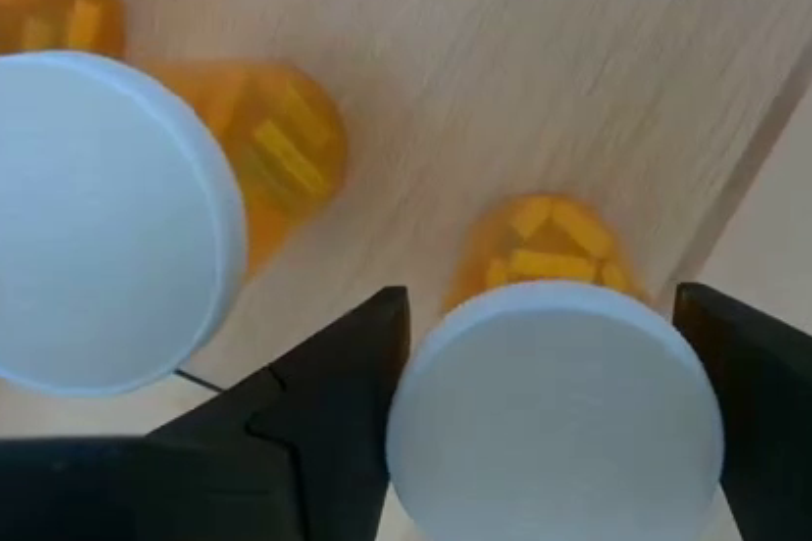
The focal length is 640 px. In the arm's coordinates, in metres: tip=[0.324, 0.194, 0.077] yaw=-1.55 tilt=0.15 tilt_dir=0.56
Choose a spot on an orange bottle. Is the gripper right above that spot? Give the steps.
Orange bottle: at (550, 404)
Spot straight below the gripper: (541, 315)
Gap right in the picture ≈ 0.001 m
Gap up in the picture ≈ -0.002 m
Picture right, in the arm's axes = (cos(yaw), sin(yaw)) = (cos(-1.55), sin(-1.55)) = (0.021, -1.000)
Picture up, in the arm's axes = (-sin(yaw), cos(yaw)) = (1.000, 0.021)
Move = gap right · picture right + gap up · picture up = 0.001 · (0.021, -1.000) + (-0.002) · (1.000, 0.021) = (-0.002, -0.001) m
Target = tip + move = (0.324, 0.194) + (-0.002, -0.001) = (0.322, 0.193) m
Distance to move = √((-0.002)² + (-0.001)²) = 0.002 m
Lined up (within 0.02 m)? 0.002 < 0.02, so yes
